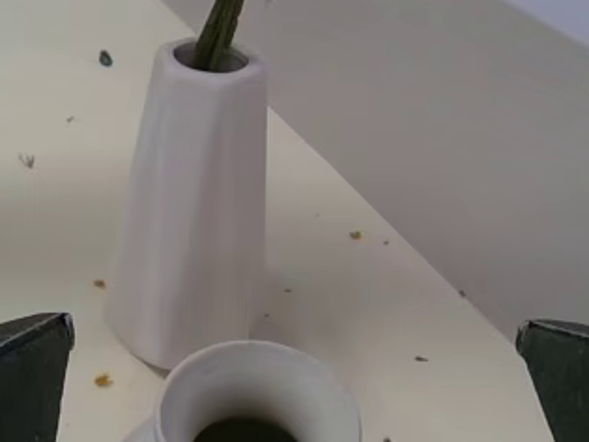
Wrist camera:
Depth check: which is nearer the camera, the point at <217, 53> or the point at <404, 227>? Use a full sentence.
Comparing the point at <217, 53> and the point at <404, 227>, the smaller distance from the camera belongs to the point at <217, 53>.
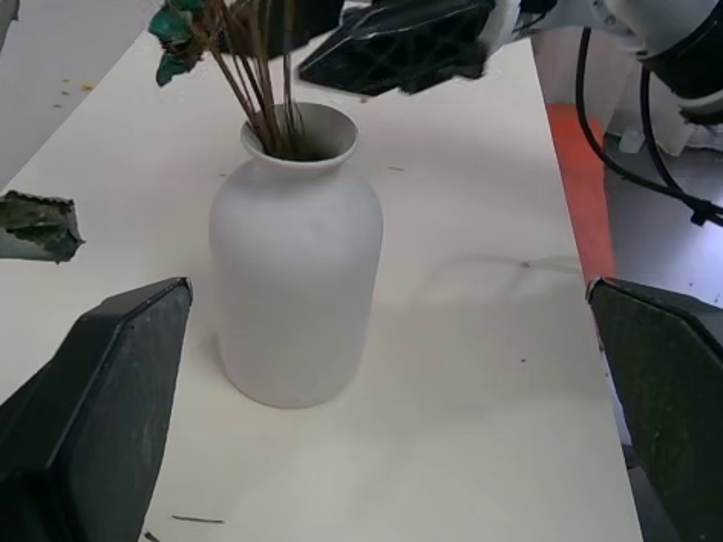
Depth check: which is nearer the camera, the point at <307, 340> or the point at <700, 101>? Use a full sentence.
Comparing the point at <307, 340> and the point at <700, 101>, the smaller distance from the camera belongs to the point at <307, 340>.
